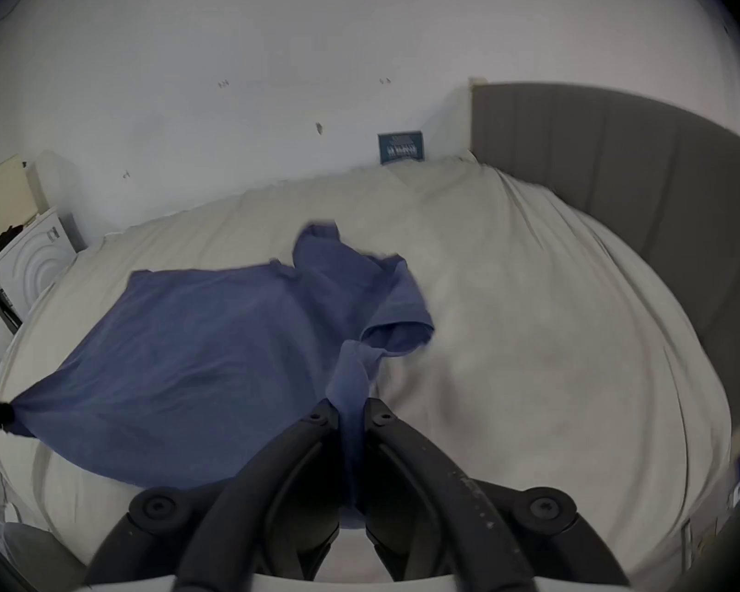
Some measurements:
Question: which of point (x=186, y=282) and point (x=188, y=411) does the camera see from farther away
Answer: point (x=186, y=282)

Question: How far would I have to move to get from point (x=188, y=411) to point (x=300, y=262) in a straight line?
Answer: 257 mm

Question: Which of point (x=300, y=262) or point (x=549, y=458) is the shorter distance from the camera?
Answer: point (x=549, y=458)

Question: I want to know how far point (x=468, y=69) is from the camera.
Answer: 723 mm

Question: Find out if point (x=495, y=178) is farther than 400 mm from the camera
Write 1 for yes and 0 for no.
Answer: 1

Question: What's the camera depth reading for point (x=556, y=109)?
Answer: 371 mm

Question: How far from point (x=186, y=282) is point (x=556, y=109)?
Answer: 825 mm

